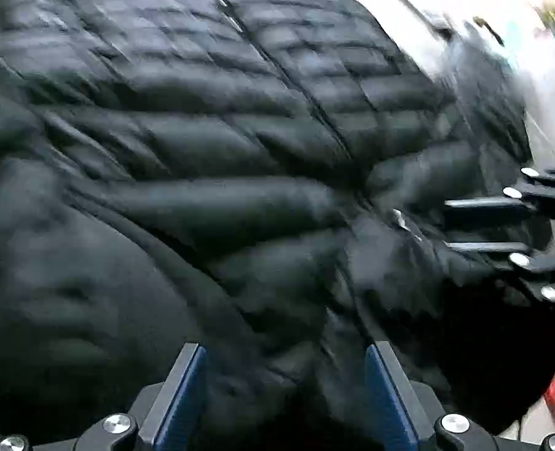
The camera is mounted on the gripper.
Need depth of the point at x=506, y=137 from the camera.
12.7 inches
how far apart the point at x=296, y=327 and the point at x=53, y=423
5.2 inches
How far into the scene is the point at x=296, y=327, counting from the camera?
7.6 inches
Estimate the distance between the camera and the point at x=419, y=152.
11.5 inches
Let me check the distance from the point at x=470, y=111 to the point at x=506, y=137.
1.8 inches
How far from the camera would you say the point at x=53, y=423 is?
5.0 inches
